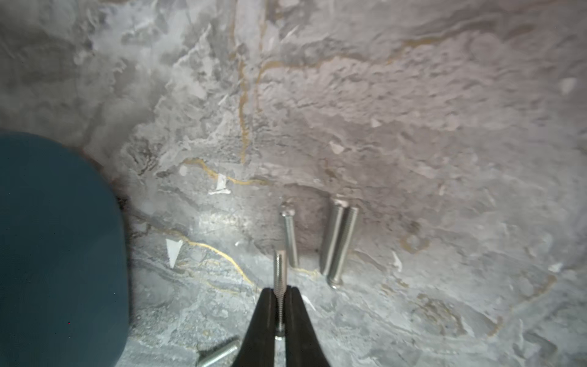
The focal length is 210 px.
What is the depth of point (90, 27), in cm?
8.9
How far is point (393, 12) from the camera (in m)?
0.081
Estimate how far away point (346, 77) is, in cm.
8.8
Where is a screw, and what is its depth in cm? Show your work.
Location: (333, 279)
Opposite edges: (333, 288), (352, 206)
Size in the image = √((352 − 333)² + (288 − 206)²) = 84 px
True size ≈ 4.2 cm
Depth = focal length × true size / size in the image = 210 × 4.2 / 84 = 10.5 cm
